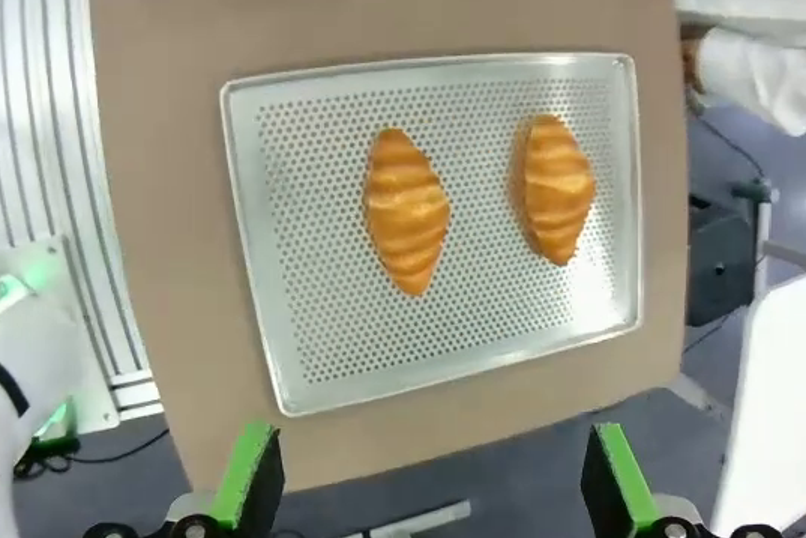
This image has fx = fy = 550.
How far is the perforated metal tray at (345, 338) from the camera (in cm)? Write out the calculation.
Physical span: about 30.6 cm
Opposite edges: (423, 61), (468, 374)
Span in pixels = sqrt((468 - 423)^2 + (374 - 61)^2) = 316 px
Distance from the camera = focal length * physical span / span in pixels = 550 * 30.6 / 316 = 53.3 cm
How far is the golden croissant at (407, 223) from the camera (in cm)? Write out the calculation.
Physical span: about 13.7 cm
Opposite edges: (407, 136), (407, 292)
Span in pixels = 292 - 136 = 156 px
Distance from the camera = focal length * physical span / span in pixels = 550 * 13.7 / 156 = 48.3 cm
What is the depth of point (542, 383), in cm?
59.3
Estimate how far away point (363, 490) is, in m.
1.604
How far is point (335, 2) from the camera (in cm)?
43.0
